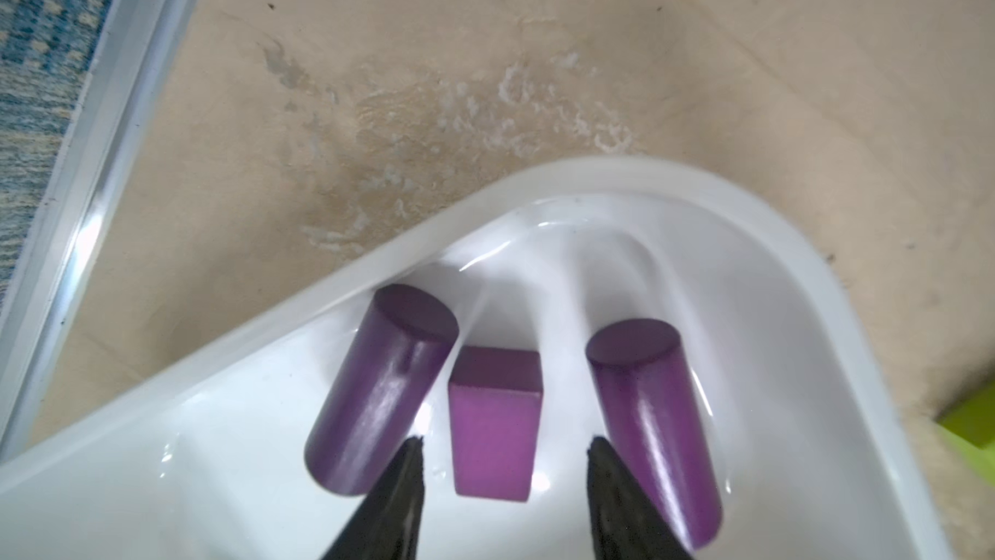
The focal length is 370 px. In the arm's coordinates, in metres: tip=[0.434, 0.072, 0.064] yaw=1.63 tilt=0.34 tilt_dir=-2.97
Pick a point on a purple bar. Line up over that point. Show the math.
Purple bar: at (493, 426)
Where the gripper would land: (510, 411)
Offset right in the image ≈ -0.005 m
Offset up in the image ≈ -0.007 m
Image right, in the arm's axes = (cos(yaw), sin(yaw)) = (cos(1.63), sin(1.63)) = (-0.059, 0.998)
Image up, in the arm's axes = (-sin(yaw), cos(yaw)) = (-0.998, -0.059)
Move = offset right × image right + offset up × image up = -0.005 × (-0.059, 0.998) + (-0.007) × (-0.998, -0.059) = (0.007, -0.005) m
New position = tip + move = (0.434, 0.072) + (0.007, -0.005) = (0.441, 0.067) m
Distance to move = √(0.007² + (-0.005)²) = 0.009 m
Lined up before the move (within 0.02 m)? 0.009 < 0.02, so yes
